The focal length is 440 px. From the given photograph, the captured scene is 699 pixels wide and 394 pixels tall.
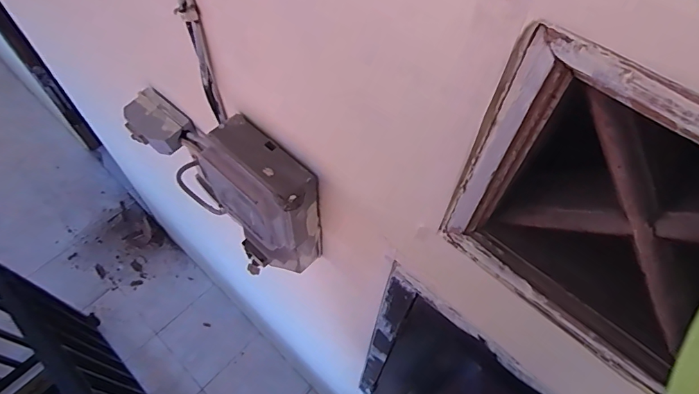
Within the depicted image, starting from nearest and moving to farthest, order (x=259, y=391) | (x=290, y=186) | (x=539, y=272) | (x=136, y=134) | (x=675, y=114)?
1. (x=675, y=114)
2. (x=539, y=272)
3. (x=290, y=186)
4. (x=136, y=134)
5. (x=259, y=391)

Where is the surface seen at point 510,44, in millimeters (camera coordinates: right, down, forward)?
(76, -72, 207)

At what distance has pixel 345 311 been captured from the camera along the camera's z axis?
2554 millimetres

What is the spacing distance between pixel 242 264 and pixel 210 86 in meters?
2.486

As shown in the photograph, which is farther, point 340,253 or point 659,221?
point 340,253

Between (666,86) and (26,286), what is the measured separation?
2.813 metres

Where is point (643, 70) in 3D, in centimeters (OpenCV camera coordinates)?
(12.1, -5.2, 18.0)

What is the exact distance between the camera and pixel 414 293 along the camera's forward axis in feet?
1.626

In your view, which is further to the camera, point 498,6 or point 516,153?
point 516,153

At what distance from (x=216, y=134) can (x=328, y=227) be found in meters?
2.141

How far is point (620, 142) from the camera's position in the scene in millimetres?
233

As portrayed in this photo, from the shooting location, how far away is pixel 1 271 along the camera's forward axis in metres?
2.167

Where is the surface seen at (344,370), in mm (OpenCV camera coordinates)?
(-29, 959, 2406)

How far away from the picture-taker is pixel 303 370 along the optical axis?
2524mm

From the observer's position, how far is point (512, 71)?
22.2cm

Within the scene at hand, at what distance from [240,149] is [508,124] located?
323 millimetres

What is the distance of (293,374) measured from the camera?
8.306ft

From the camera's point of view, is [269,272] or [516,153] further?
[269,272]

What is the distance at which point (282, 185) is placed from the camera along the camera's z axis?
465 millimetres

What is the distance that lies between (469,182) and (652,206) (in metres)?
0.106

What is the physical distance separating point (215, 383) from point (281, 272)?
0.738 m

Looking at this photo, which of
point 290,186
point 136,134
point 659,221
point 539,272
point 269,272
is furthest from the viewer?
point 269,272

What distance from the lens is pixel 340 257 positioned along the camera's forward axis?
2.648m
